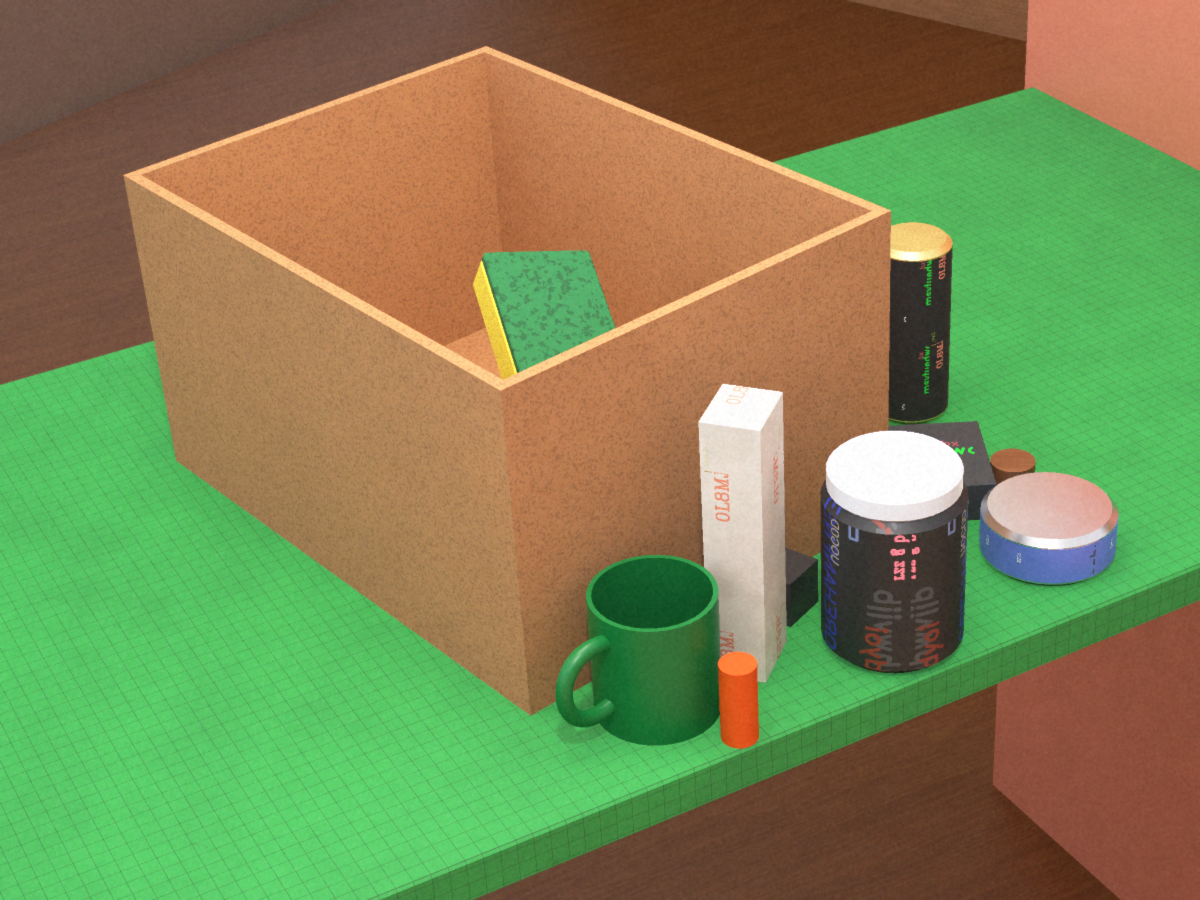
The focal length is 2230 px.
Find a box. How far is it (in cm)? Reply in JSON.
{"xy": [746, 519], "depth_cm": 125.9}
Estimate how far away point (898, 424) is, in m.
1.557
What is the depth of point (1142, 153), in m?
1.913
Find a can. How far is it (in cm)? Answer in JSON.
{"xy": [919, 322], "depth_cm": 150.9}
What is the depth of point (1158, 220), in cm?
180.3
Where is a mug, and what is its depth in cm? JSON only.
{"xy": [648, 665], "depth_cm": 124.4}
